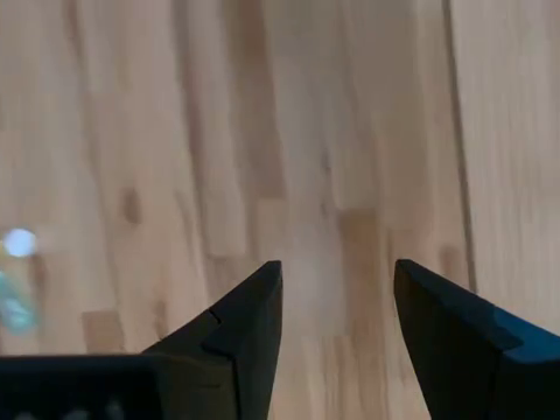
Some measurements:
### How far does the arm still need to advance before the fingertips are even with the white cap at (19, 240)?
0.227 m

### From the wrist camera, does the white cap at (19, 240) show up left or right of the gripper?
Left

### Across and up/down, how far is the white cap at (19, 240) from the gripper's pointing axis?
Left: 0.287 m / down: 0.097 m

